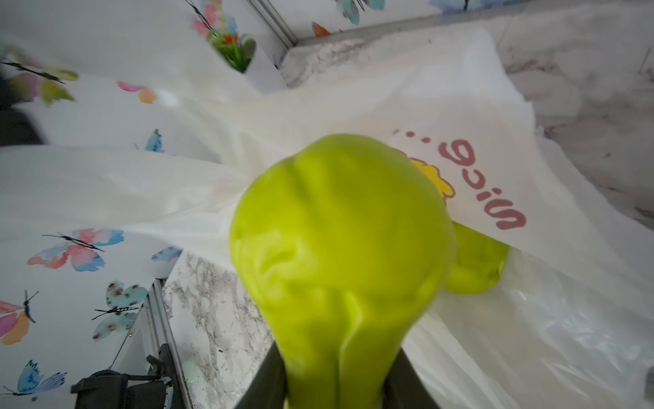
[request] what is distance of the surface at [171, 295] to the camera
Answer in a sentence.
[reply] It's about 56.3cm away.
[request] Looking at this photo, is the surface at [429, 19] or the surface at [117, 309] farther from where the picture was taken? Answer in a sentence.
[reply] The more distant is the surface at [117, 309].
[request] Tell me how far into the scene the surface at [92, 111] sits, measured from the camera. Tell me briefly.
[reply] Close to 46.7cm.
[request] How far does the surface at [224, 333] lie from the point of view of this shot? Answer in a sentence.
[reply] It's about 40.5cm away.
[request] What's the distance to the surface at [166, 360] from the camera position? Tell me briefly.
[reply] 46.6cm or so.
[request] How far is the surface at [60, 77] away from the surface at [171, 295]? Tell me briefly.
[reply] About 46.5cm apart.
